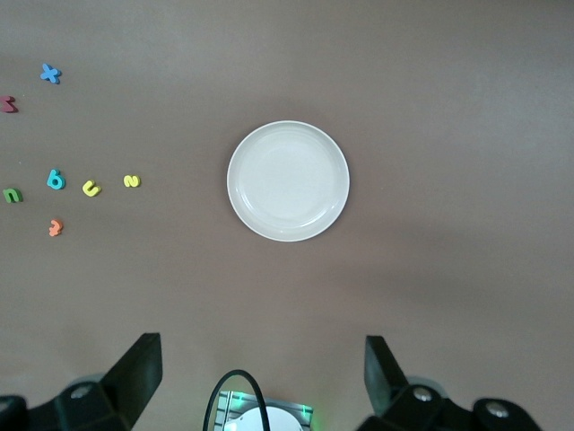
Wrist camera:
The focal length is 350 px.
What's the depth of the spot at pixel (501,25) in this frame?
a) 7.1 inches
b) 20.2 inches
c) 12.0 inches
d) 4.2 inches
b)
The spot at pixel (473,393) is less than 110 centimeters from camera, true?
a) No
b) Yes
b)
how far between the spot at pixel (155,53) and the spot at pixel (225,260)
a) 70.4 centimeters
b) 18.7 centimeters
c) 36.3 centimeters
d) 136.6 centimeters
c)
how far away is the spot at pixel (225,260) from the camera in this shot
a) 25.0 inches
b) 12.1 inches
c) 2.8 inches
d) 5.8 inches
a)
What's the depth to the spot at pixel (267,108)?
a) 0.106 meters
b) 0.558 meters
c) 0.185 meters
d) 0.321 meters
b)
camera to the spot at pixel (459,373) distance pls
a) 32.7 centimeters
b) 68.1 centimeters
b)
